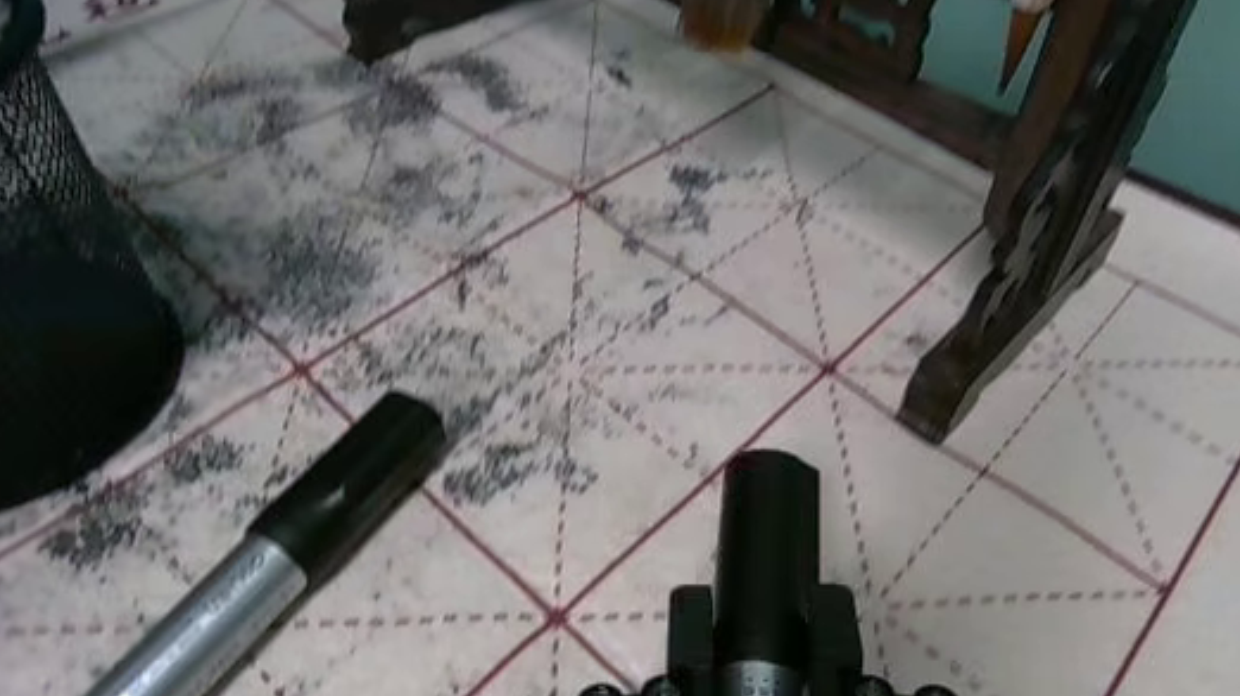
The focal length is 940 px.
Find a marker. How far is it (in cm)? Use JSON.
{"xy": [307, 533], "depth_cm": 19.8}
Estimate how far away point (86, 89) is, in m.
0.327
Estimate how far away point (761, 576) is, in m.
0.164
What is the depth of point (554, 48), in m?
0.363
